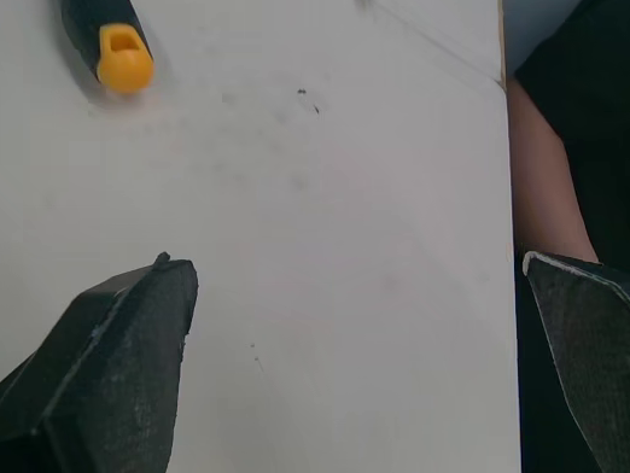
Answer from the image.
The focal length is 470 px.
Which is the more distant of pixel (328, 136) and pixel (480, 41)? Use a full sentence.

Between pixel (480, 41) and pixel (328, 136), the one that lies farther from the camera is pixel (480, 41).

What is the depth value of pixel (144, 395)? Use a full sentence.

Pixel (144, 395) appears at a camera distance of 7.2 cm.

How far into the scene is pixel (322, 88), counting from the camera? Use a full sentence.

The camera is separated from pixel (322, 88) by 24.4 cm.

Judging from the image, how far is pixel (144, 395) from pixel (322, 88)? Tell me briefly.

Straight-line distance, pixel (144, 395) to pixel (322, 88): 20.1 cm.

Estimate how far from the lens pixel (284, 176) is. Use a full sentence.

Relative to the camera, pixel (284, 176) sits at a depth of 20.5 cm.

